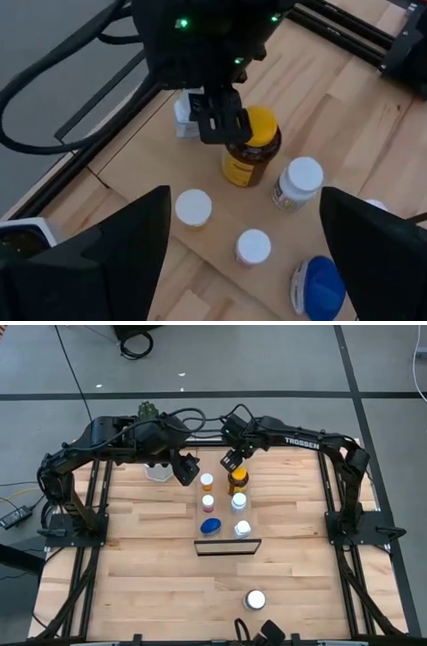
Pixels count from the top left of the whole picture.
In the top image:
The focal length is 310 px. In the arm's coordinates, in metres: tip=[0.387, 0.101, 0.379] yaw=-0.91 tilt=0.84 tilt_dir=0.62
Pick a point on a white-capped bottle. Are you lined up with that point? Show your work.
White-capped bottle: pixel (194, 208)
Spot straight below the gripper: (219, 288)
Error right in the picture ≈ -0.034 m
Error up in the picture ≈ 0.082 m
Picture right, in the arm's axes = (cos(yaw), sin(yaw)) = (cos(-0.91), sin(-0.91)) = (0.614, -0.790)
Picture up, in the arm's axes = (-sin(yaw), cos(yaw)) = (0.790, 0.614)
Move = error right × picture right + error up × picture up = -0.034 × (0.614, -0.790) + 0.082 × (0.790, 0.614) = (0.044, 0.077) m
Goal = tip + move = (0.387, 0.101) + (0.044, 0.077) = (0.431, 0.178) m
Length of the move = √(0.044² + 0.077²) = 0.089 m
Lined up (within 0.02 m)? 0.089 ≥ 0.02, so no
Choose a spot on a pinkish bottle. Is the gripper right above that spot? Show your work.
Pinkish bottle: pixel (252, 247)
Spot straight below the gripper: (219, 288)
Error right in the picture ≈ 0.034 m
Error up in the picture ≈ 0.033 m
Picture right, in the arm's axes = (cos(yaw), sin(yaw)) = (cos(-0.91), sin(-0.91)) = (0.614, -0.790)
Picture up, in the arm's axes = (-sin(yaw), cos(yaw)) = (0.790, 0.614)
Move = error right × picture right + error up × picture up = 0.034 × (0.614, -0.790) + 0.033 × (0.790, 0.614) = (0.047, -0.007) m
Goal = tip + move = (0.387, 0.101) + (0.047, -0.007) = (0.434, 0.094) m
Length of the move = √(0.047² + (-0.007)²) = 0.048 m
Lined up (within 0.02 m)? 0.048 ≥ 0.02, so no
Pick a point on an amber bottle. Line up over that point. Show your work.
Amber bottle: pixel (249, 151)
Spot straight below the gripper: (219, 288)
Error right in the picture ≈ 0.029 m
Error up in the picture ≈ 0.130 m
Picture right, in the arm's axes = (cos(yaw), sin(yaw)) = (cos(-0.91), sin(-0.91)) = (0.614, -0.790)
Picture up, in the arm's axes = (-sin(yaw), cos(yaw)) = (0.790, 0.614)
Move = error right × picture right + error up × picture up = 0.029 × (0.614, -0.790) + 0.130 × (0.790, 0.614) = (0.121, 0.057) m
Goal = tip + move = (0.387, 0.101) + (0.121, 0.057) = (0.508, 0.158) m
Length of the move = √(0.121² + 0.057²) = 0.134 m
Lined up to begin with (within 0.02 m)? 0.134 ≥ 0.02, so no
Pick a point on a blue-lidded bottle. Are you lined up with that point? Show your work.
Blue-lidded bottle: pixel (318, 287)
Spot straight below the gripper: (219, 288)
Error right in the picture ≈ 0.102 m
Error up in the picture ≈ -0.009 m
Picture right, in the arm's axes = (cos(yaw), sin(yaw)) = (cos(-0.91), sin(-0.91)) = (0.614, -0.790)
Picture up, in the arm's axes = (-sin(yaw), cos(yaw)) = (0.790, 0.614)
Move = error right × picture right + error up × picture up = 0.102 × (0.614, -0.790) + (-0.009) × (0.790, 0.614) = (0.056, -0.086) m
Goal = tip + move = (0.387, 0.101) + (0.056, -0.086) = (0.443, 0.015) m
Length of the move = √(0.056² + (-0.086)²) = 0.103 m
Lined up (within 0.02 m)? 0.103 ≥ 0.02, so no
